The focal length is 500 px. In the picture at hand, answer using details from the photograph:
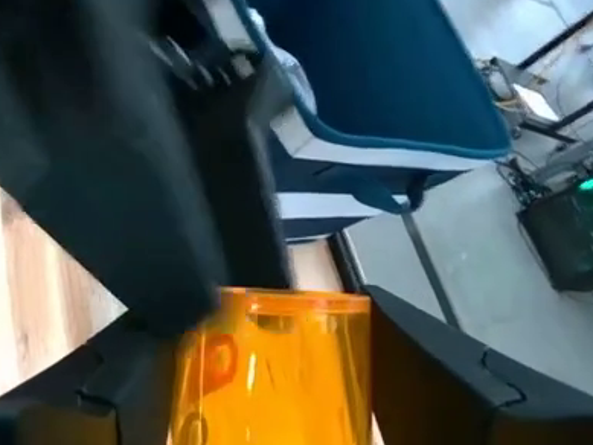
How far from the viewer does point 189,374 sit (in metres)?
0.084

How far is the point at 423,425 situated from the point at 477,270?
2.461m

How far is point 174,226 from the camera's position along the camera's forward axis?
6.4 centimetres

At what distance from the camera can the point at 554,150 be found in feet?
11.489

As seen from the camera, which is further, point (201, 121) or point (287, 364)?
point (201, 121)

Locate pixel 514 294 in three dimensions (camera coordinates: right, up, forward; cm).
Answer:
(100.6, -34.0, 248.3)

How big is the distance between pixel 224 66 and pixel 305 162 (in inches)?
9.83

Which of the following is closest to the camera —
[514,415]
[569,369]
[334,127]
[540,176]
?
[514,415]

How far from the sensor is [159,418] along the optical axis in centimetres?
7.9

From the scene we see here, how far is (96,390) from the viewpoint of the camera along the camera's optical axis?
0.057 meters

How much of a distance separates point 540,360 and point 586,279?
23.45 inches

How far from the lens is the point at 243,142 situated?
12.1cm

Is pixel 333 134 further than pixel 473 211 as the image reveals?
No

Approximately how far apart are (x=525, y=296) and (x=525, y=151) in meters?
1.165

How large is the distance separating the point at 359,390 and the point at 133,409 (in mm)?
42

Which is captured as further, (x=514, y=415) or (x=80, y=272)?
(x=80, y=272)

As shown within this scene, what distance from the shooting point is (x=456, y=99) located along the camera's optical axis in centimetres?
54.3

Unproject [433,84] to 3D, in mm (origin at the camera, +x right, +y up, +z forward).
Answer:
(145, 149, 558)

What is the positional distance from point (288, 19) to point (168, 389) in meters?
0.674

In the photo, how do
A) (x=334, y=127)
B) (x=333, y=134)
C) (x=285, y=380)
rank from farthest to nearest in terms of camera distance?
(x=334, y=127) → (x=333, y=134) → (x=285, y=380)

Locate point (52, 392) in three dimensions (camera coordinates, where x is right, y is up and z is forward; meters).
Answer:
(-0.030, -0.021, 0.056)

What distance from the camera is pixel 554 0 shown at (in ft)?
14.515

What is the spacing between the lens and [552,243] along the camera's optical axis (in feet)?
9.010
